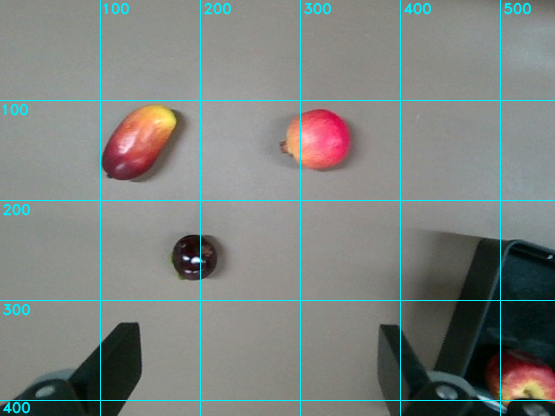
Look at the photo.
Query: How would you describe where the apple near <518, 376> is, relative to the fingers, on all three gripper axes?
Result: right 28.1 centimetres; down 17.6 centimetres; forward 28.5 centimetres
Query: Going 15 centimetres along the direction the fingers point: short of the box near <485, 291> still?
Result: yes
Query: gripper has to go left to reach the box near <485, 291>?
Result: no
